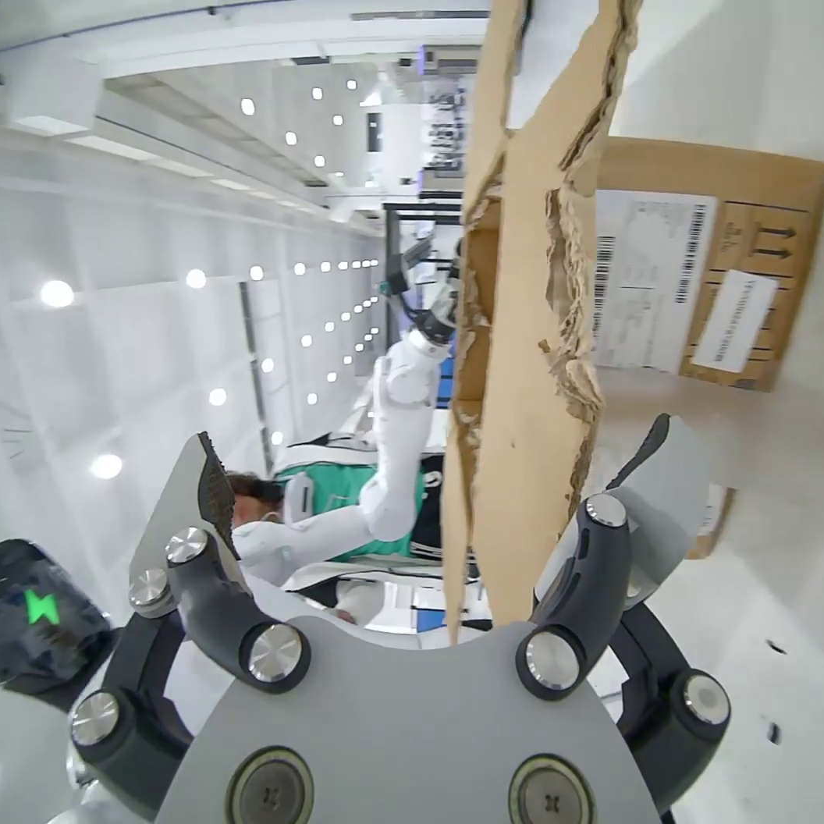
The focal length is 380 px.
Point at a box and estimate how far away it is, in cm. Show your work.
Pixel: (705, 244)
Endpoints: (683, 374), (719, 147)
Apparent size = √((719 − 683)² + (374 − 147)²) = 230 px
Physical size ≈ 11.4 cm
Depth = focal length × physical size ÷ apparent size = 380 × 11.4 ÷ 230 = 18.8 cm
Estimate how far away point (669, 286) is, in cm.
18.9
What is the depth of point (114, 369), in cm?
350.2
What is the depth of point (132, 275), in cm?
365.6
